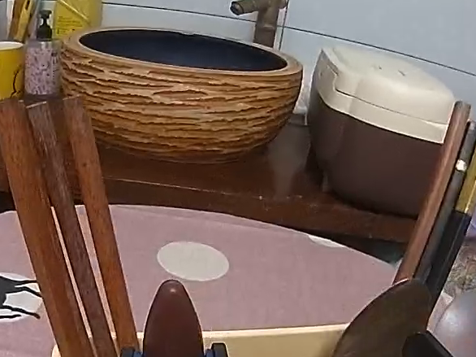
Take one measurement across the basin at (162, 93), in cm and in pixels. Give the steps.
True size ≈ 33.4 cm
Edge pixels: (63, 80), (291, 111)
Size in the image = √((291 − 63)² + (111 − 80)²) = 230 px
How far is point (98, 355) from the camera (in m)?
0.151
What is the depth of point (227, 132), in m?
0.666
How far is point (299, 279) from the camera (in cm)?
49.3
